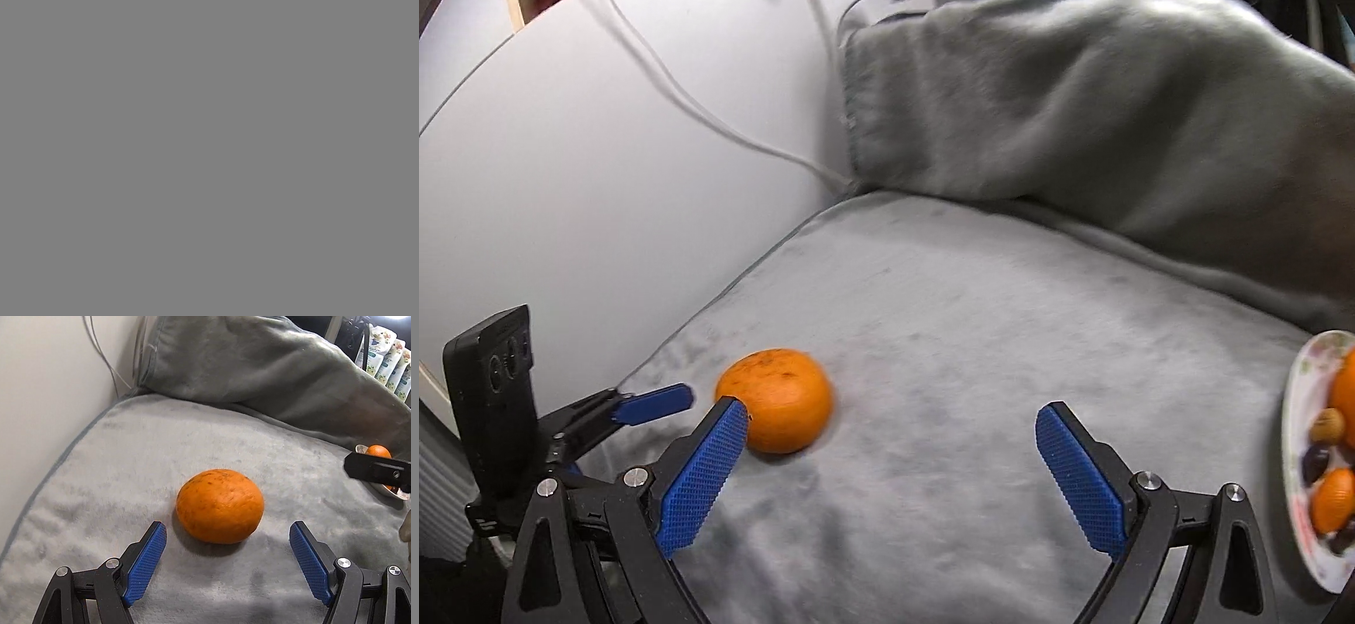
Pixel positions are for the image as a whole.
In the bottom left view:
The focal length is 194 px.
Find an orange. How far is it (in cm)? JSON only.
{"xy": [220, 506], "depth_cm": 12.6}
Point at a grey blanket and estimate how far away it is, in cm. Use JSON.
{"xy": [106, 458], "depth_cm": 19.3}
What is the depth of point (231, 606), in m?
0.119
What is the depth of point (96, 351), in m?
0.188
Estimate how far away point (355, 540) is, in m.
0.196
